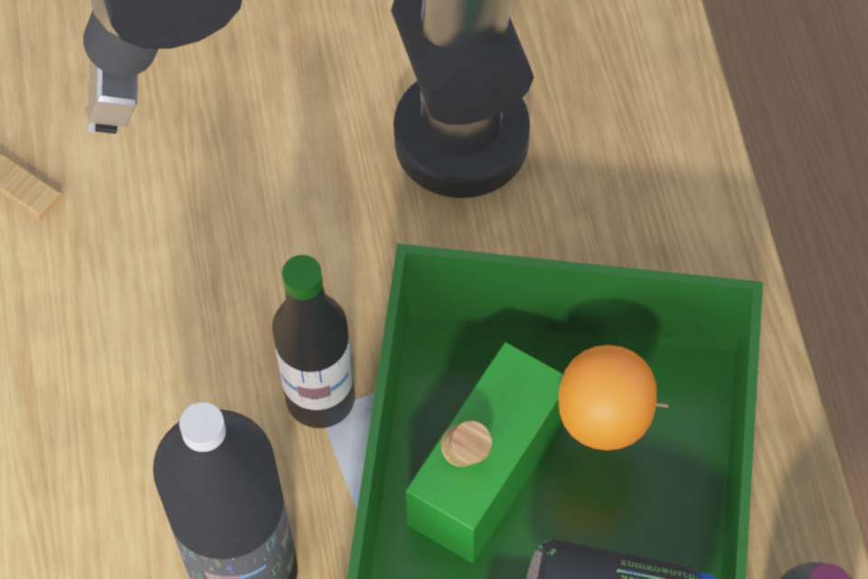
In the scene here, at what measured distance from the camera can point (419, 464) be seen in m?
1.703

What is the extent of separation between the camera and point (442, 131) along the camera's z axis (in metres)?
1.773

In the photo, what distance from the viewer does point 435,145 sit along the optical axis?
5.912ft

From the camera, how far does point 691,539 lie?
167.1cm

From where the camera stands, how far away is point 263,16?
75.31 inches

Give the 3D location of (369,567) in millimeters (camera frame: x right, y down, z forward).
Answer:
(-52, 225, 1637)

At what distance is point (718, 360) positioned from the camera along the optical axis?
1.743m

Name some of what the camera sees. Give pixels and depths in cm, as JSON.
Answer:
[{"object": "bottle", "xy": [313, 347], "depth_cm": 158.9}]

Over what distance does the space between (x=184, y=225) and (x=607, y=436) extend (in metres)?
0.455

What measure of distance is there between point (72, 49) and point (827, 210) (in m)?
1.209

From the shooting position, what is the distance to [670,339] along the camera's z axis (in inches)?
68.68

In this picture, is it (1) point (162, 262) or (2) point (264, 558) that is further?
(1) point (162, 262)

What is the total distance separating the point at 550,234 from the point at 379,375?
0.269 m

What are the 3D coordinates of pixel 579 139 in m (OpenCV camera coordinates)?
(0.132, -0.136, 1.848)

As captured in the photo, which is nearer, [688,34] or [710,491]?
[710,491]

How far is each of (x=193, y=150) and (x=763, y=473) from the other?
58.9cm

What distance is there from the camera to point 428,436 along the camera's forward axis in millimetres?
1715

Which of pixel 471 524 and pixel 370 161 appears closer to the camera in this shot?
pixel 471 524
